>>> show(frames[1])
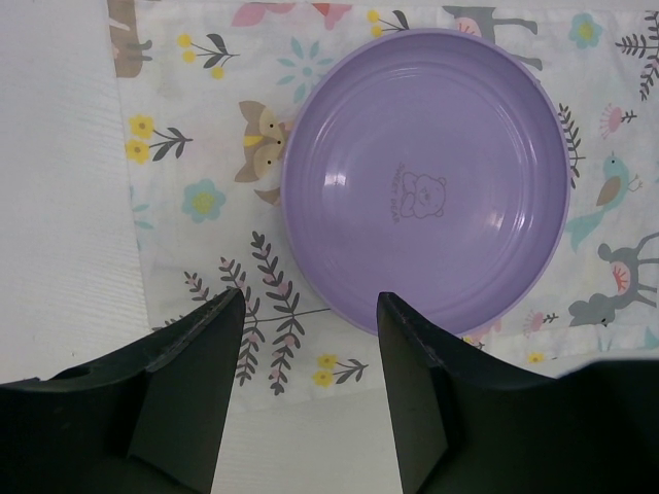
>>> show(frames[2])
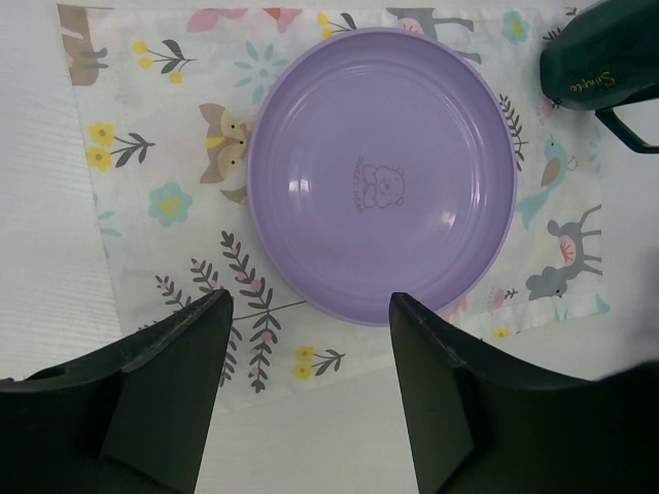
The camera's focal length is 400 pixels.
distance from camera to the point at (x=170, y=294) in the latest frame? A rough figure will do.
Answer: 26 centimetres.
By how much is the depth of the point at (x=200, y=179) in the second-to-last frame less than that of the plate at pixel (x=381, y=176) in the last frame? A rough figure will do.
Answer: 4 centimetres.
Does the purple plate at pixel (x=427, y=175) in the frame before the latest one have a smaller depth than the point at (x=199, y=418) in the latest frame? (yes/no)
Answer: No.
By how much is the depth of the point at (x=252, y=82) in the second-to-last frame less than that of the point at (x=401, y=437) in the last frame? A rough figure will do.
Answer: 7 centimetres.
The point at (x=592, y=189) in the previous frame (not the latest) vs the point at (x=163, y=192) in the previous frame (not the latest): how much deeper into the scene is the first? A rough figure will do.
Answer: 6 centimetres.
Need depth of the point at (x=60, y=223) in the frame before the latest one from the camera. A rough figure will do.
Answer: 24 centimetres.
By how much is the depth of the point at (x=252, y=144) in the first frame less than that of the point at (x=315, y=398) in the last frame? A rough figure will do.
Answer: 4 centimetres.
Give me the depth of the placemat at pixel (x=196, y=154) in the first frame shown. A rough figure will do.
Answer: 24 centimetres.
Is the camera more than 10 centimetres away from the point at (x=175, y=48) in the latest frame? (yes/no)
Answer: Yes.
